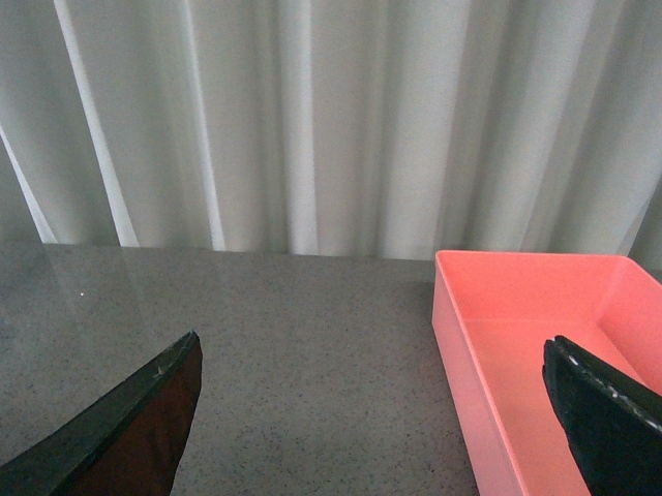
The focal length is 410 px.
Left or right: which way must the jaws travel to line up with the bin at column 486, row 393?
Right.
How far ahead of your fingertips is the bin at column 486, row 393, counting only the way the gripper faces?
5.5 inches.
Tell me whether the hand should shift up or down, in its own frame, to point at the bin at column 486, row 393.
Down.
